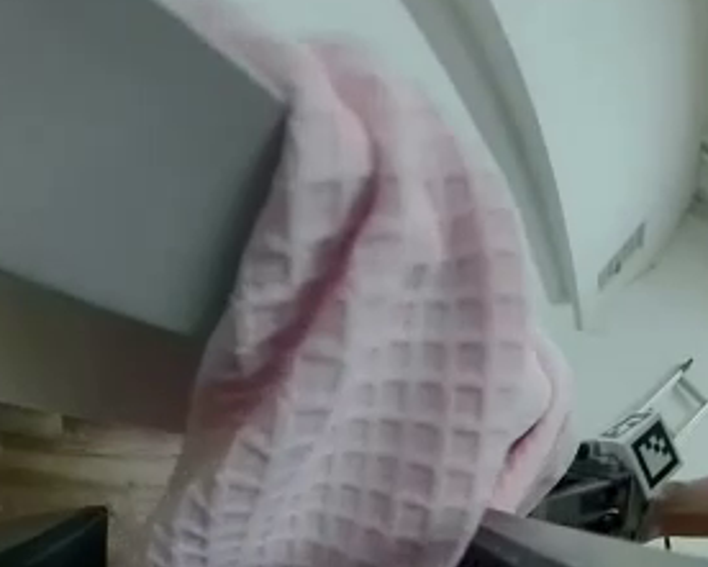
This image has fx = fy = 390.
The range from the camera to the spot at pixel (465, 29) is 1.15 m.
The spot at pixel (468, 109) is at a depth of 1.35 m.
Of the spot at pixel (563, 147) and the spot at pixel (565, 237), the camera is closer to the spot at pixel (563, 147).
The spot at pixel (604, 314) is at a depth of 3.20 m.
